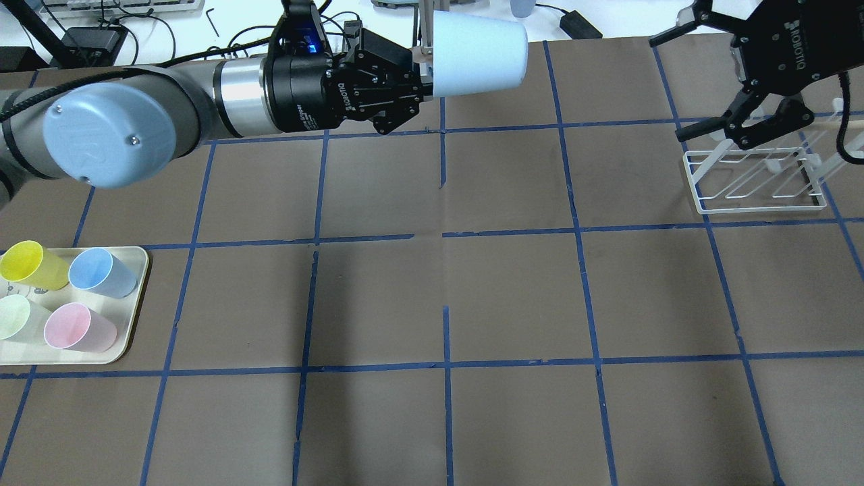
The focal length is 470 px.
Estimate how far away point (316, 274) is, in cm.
86.4
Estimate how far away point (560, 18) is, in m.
1.19
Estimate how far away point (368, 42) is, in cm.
42.6
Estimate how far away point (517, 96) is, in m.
1.00
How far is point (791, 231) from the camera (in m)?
0.85
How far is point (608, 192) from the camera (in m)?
0.90
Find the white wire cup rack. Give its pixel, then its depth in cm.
(738, 181), 86.8 cm
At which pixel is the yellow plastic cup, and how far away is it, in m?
(30, 262), 0.853 m
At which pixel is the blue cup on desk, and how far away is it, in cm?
(519, 8), 118.7 cm
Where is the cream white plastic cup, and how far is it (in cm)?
(23, 319), 78.2 cm
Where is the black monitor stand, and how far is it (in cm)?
(12, 59), 117.0 cm
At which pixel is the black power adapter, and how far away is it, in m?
(576, 26), 1.155 m
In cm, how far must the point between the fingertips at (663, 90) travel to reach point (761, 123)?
9.2
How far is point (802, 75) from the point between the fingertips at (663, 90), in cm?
10.4
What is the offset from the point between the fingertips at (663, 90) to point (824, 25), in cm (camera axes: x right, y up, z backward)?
8.2, 2.3, 8.2
